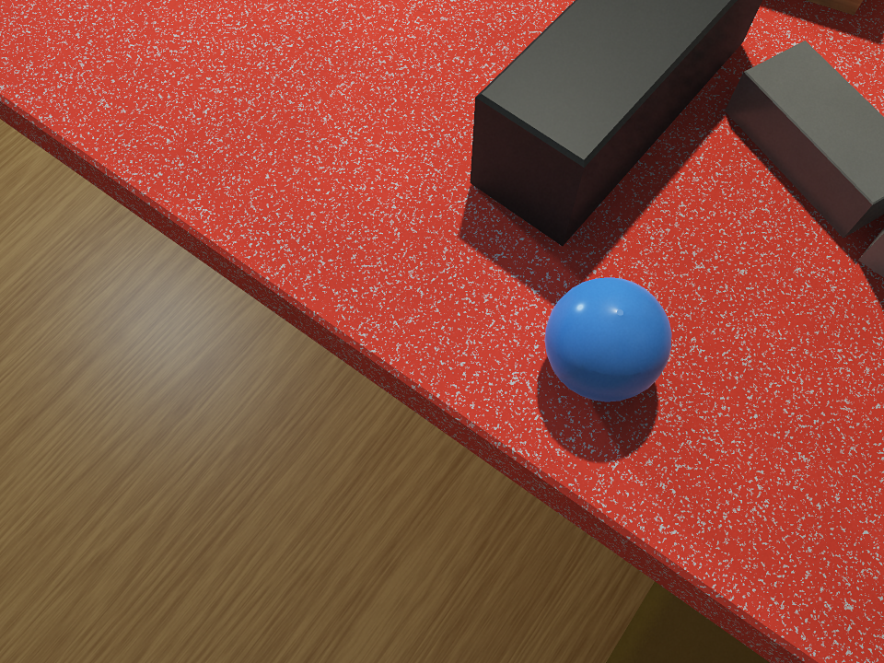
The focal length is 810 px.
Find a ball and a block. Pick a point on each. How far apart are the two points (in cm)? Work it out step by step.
Ball: at (608, 339), depth ≈ 25.7 cm
Block: at (816, 133), depth ≈ 31.0 cm
Gap across the image ≈ 12.0 cm
Depth gap = 31.0 - 25.7 = 5.3 cm
Straight-line distance = √(gap across the image² + depth gap²) = √(12.0² + 5.3²) = 13.1 cm
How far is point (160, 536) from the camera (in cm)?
118.1
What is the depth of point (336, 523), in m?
1.189
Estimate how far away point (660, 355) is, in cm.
26.3
